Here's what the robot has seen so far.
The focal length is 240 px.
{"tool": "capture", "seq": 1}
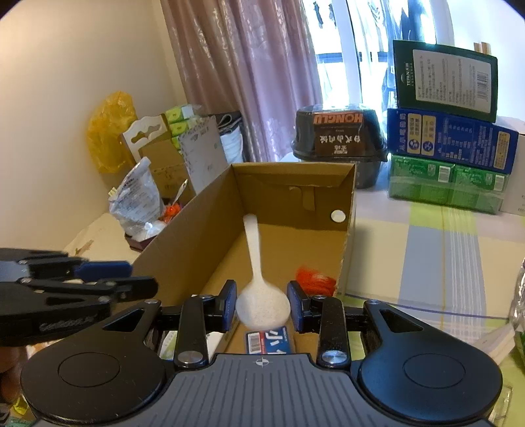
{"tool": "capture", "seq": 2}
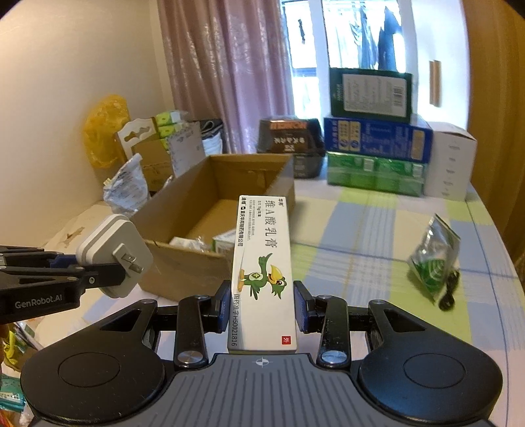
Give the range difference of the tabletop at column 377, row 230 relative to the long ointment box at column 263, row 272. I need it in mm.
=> about 337mm
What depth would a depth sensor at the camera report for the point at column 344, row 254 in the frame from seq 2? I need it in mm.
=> about 436mm
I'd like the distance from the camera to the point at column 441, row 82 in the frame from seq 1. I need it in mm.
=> about 277mm
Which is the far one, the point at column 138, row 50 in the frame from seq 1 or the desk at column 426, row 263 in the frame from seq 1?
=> the point at column 138, row 50 in the frame from seq 1
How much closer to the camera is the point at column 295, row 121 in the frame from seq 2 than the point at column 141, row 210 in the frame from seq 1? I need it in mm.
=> 426mm
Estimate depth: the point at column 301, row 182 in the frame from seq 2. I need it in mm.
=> about 688mm
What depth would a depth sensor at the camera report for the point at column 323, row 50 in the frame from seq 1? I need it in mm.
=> about 1272mm
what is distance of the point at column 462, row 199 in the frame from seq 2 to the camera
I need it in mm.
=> about 506mm
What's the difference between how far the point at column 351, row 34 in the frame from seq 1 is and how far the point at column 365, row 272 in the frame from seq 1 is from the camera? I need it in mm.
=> about 764mm
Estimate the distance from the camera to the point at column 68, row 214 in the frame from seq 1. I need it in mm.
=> about 1165mm
